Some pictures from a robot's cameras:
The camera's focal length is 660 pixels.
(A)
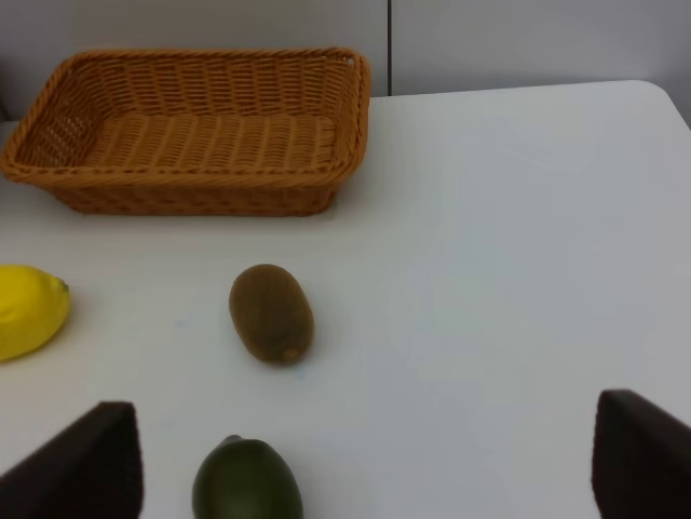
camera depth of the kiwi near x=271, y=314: 0.421 m
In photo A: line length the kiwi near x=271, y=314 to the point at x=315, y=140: 0.250 m
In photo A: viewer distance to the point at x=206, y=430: 0.416 m
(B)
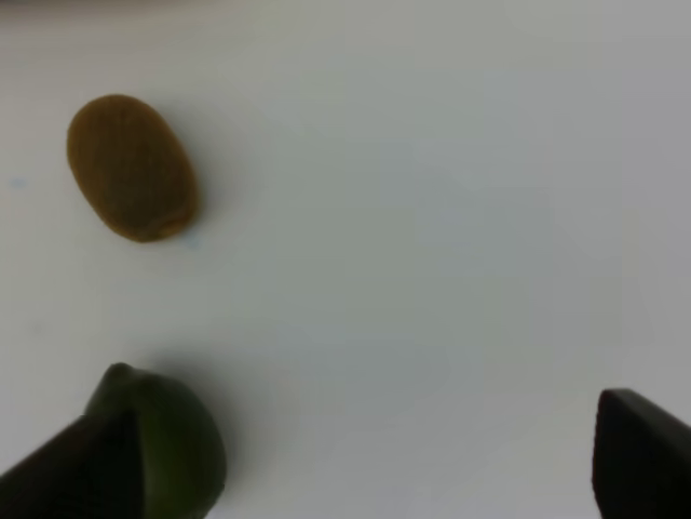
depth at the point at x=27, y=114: 0.368 m
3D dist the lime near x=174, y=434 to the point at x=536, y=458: 0.179 m
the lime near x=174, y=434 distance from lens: 0.278 m
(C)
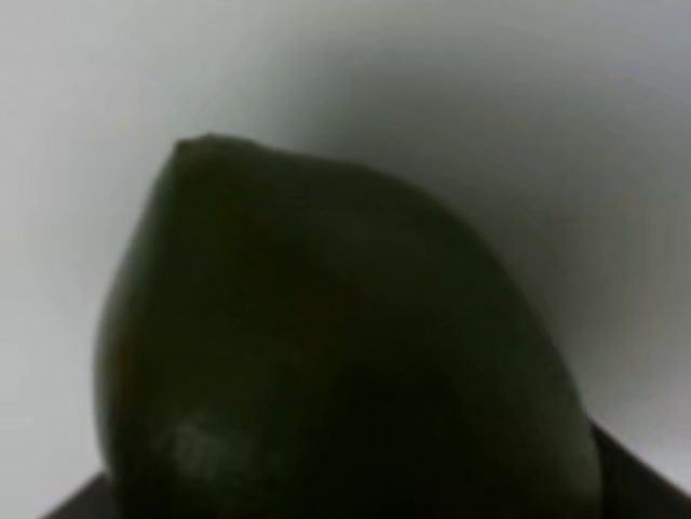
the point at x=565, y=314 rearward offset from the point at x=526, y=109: 0.022 m
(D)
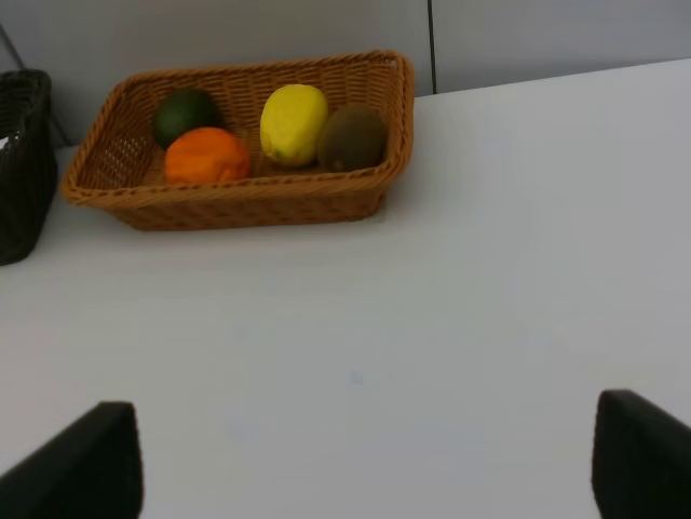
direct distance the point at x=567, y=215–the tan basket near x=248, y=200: 0.250 m
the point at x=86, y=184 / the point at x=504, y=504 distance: 0.407 m
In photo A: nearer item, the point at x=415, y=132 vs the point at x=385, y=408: The point at x=385, y=408
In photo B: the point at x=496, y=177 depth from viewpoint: 0.361 m
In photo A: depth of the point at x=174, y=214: 0.548 m
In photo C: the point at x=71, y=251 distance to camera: 0.127 m
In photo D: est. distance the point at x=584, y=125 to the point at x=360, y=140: 0.212 m
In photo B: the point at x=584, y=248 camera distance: 0.354 m
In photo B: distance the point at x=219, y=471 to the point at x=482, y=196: 0.194 m
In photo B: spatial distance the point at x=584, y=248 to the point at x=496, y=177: 0.060 m
